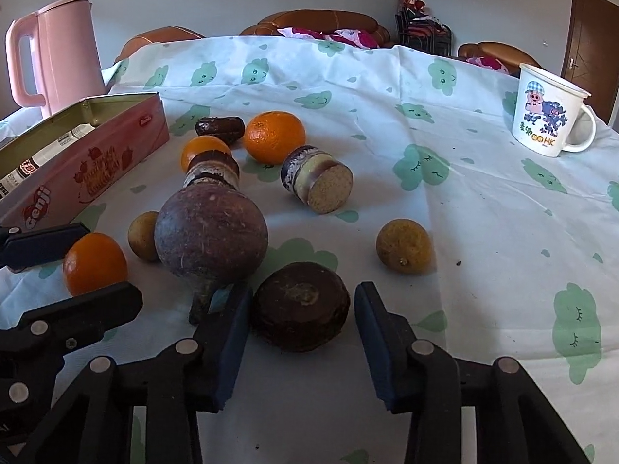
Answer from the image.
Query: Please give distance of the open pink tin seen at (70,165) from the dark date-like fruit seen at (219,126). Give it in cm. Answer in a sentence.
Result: The distance separating the open pink tin seen at (70,165) and the dark date-like fruit seen at (219,126) is roughly 12.4 cm.
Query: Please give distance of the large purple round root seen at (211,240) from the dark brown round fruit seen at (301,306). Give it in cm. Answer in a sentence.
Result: The distance separating the large purple round root seen at (211,240) and the dark brown round fruit seen at (301,306) is roughly 4.1 cm.
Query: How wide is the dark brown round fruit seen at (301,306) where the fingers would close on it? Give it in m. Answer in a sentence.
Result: In reality, the dark brown round fruit seen at (301,306) is 0.035 m wide.
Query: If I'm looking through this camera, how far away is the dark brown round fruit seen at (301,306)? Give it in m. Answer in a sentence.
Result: The dark brown round fruit seen at (301,306) is at a depth of 0.104 m.
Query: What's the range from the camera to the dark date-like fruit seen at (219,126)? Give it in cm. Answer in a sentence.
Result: From the lens, the dark date-like fruit seen at (219,126) is about 23.1 cm away.
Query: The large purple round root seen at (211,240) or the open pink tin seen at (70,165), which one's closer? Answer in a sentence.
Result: Checking the open pink tin seen at (70,165) against the large purple round root seen at (211,240), the one with less depth is the large purple round root.
